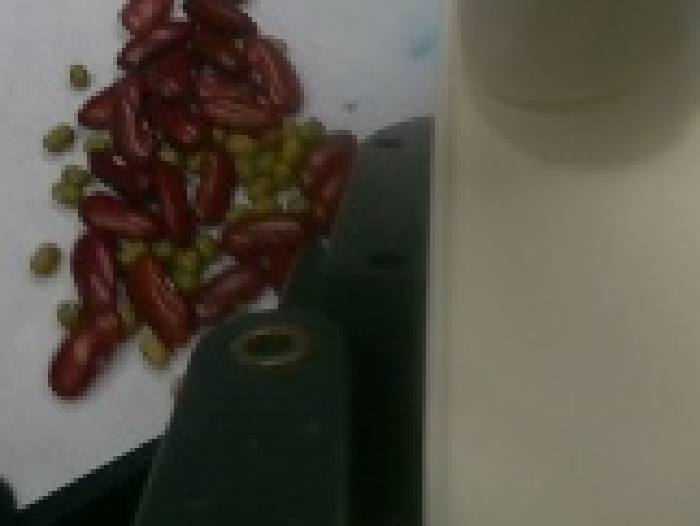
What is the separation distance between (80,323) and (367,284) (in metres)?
0.091

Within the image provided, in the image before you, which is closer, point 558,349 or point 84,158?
point 558,349

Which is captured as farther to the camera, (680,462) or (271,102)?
(271,102)

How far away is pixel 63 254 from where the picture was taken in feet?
0.554

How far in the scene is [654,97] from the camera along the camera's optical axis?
0.277ft

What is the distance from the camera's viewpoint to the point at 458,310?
0.261 feet

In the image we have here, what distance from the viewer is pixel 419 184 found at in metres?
0.094

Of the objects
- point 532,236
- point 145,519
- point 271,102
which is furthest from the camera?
point 271,102

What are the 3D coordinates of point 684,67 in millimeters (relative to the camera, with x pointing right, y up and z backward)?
(31, 18, -82)

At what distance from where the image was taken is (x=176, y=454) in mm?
65

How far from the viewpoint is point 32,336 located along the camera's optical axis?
0.162 metres

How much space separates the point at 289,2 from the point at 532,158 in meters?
0.122

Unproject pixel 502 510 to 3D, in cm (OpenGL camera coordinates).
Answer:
(1.1, -1.8, -7.0)

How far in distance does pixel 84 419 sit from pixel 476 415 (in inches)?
3.76

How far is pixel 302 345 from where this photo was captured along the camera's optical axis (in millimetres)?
75

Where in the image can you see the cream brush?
(615, 84)

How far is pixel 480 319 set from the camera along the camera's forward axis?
0.258 feet
